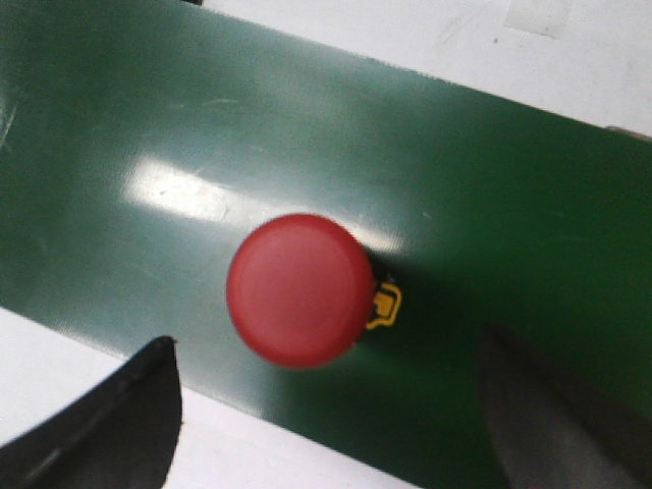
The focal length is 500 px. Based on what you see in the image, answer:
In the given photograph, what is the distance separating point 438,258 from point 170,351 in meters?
0.118

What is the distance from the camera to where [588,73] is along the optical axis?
0.256 m

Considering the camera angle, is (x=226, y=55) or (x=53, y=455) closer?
(x=53, y=455)

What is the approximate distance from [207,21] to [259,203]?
8.1 cm

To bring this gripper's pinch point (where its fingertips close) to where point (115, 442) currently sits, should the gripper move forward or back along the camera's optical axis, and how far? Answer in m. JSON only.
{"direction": "back", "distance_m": 0.034}

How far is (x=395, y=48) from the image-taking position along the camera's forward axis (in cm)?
26.6

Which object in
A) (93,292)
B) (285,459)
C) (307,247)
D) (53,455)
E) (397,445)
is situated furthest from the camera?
(285,459)

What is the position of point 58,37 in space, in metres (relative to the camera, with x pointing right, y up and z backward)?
(-0.116, 0.086, -0.223)

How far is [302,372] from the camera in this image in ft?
0.648

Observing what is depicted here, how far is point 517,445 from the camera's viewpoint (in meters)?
0.096

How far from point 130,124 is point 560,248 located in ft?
0.592

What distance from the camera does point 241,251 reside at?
12.7 cm

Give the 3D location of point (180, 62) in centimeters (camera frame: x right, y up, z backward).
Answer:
(-6.0, 7.2, -21.5)

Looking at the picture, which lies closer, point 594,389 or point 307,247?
point 594,389

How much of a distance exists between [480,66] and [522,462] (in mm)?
216

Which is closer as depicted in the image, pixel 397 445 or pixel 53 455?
pixel 53 455

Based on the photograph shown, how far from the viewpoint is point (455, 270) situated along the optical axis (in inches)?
7.61

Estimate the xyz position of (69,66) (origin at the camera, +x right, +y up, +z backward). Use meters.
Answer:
(-0.111, 0.073, -0.221)

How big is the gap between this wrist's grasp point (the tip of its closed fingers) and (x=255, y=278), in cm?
2.9

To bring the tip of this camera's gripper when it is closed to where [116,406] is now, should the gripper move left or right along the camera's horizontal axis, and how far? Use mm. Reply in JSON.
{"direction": "left", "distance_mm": 37}

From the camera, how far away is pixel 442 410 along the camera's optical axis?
190 mm

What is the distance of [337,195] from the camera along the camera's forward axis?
0.201m

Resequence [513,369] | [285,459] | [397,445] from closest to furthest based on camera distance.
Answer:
[513,369] → [397,445] → [285,459]

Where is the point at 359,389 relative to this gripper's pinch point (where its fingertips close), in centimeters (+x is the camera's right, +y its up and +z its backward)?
(1.1, -2.9, -7.8)

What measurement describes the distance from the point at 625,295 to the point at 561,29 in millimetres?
150

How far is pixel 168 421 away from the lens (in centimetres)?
10.5

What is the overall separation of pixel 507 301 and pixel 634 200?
2.33 inches
